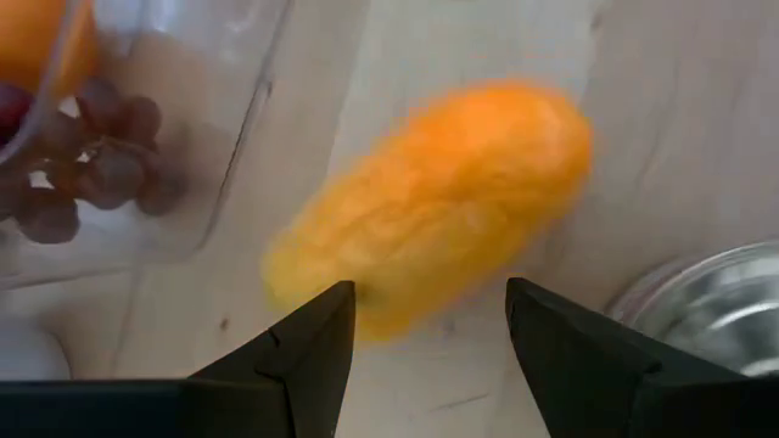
### My hand camera: how far up or down to the mango seen at <429, 202> from my aim? I need it in m.
Up 0.022 m.

### Along the approach direction, how far must the gripper still advance to reach the mango seen at <429, 202>? I need it in m.
0.011 m.

